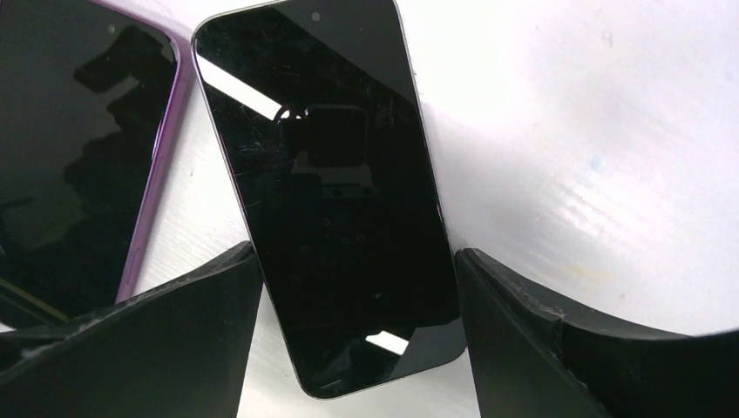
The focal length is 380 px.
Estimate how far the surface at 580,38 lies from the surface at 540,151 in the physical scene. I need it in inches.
1.6 in
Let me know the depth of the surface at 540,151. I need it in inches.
5.6 in
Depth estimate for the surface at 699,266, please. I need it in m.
0.146 m
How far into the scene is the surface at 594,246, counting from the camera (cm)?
14.7 cm
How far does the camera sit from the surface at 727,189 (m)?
0.140 m
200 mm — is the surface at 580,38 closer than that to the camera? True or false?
true
